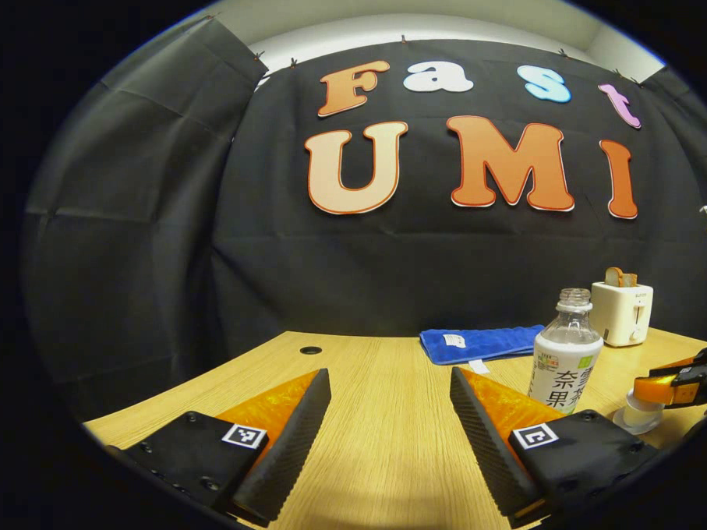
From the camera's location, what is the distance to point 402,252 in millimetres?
663

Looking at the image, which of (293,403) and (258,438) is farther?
(293,403)

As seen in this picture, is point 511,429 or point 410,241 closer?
point 511,429

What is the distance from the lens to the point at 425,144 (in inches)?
24.99

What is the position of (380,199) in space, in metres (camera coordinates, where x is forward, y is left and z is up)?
(0.671, -0.073, 0.207)

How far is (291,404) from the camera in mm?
107

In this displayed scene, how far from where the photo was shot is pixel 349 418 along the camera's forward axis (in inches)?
11.73

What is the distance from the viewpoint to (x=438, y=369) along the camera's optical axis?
1.505ft

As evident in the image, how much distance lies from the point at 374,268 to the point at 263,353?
390 millimetres

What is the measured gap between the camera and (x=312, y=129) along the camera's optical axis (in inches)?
29.21

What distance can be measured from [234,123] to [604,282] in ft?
4.805

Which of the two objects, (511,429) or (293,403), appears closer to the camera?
(511,429)

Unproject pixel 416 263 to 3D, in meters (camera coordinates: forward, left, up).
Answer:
(0.656, -0.170, 0.006)

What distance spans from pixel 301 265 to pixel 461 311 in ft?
1.574

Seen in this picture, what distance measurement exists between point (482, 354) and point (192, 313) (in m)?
0.793

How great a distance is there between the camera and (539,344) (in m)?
0.157

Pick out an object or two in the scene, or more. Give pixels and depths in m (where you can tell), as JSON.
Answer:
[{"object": "wooden table", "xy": [374, 449], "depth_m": 0.221}, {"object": "teacup", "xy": [638, 414]}]

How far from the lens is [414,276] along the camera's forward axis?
2.165 ft
